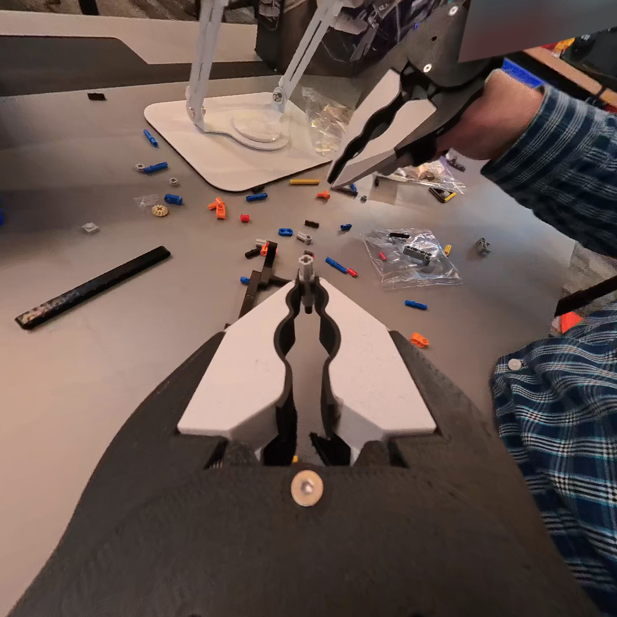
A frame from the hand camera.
**From where this photo was taken, how far away is the long black bar located at (93, 287)? (in cm) Answer in a sentence.**
The camera sees the long black bar located at (93, 287) at a depth of 18.4 centimeters.

**If I'm looking through this camera, how far away is the spot at pixel (249, 276)? (in cm) Answer in a sentence.**
Measured from the camera, the spot at pixel (249, 276) is 23.5 centimeters away.

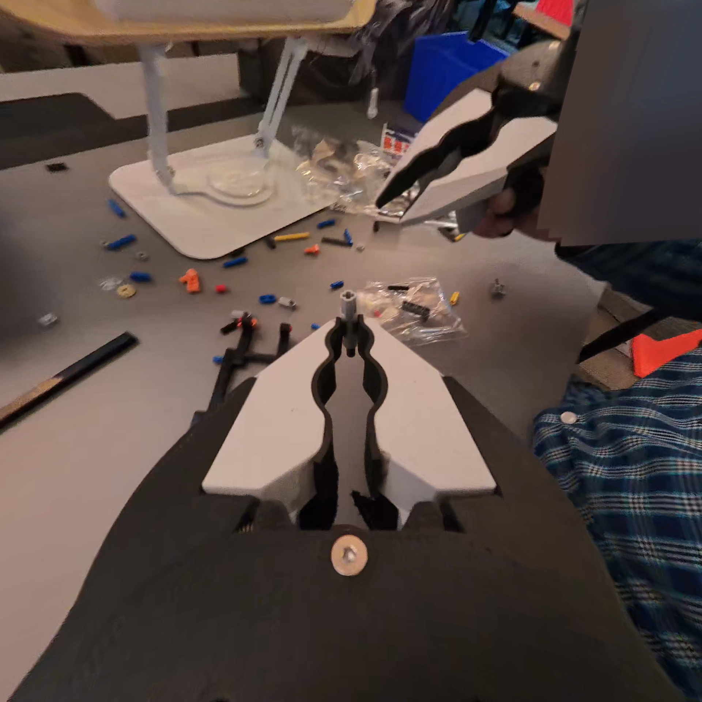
**From where this photo was taken, how far away is the small grey peg located at (347, 306)? (in cm) Answer in a sentence.**
The camera sees the small grey peg located at (347, 306) at a depth of 12.8 centimeters.

**If I'm looking through this camera, how far away is the spot at pixel (93, 551)? (in cm) Answer in a sentence.**
Measured from the camera, the spot at pixel (93, 551) is 17.2 centimeters away.

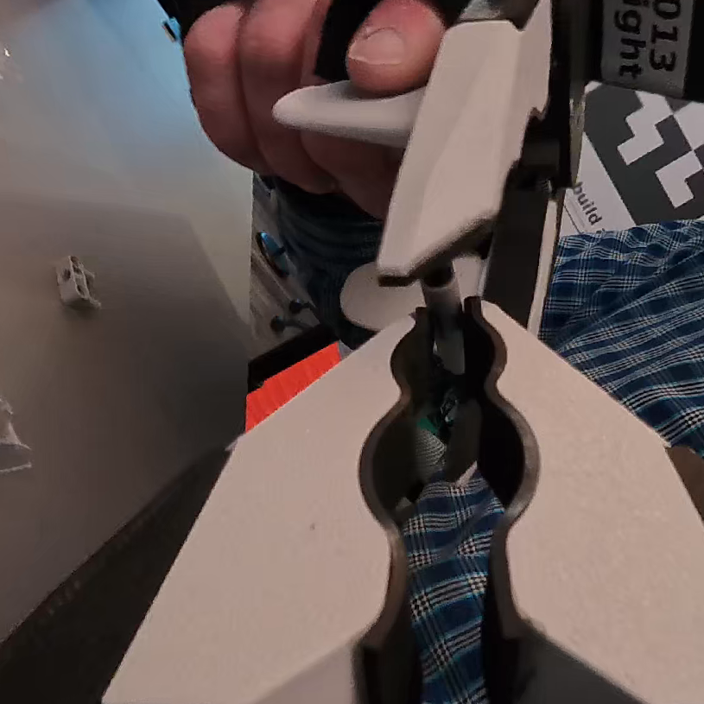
**From where this photo was taken, how far away is the spot at pixel (152, 267)? (in cm) Answer in a sentence.**
The camera sees the spot at pixel (152, 267) at a depth of 40.0 centimeters.

**If I'm looking through this camera, how far away is the spot at pixel (370, 20)? (in cm) Answer in a sentence.**
Measured from the camera, the spot at pixel (370, 20) is 17.1 centimeters away.

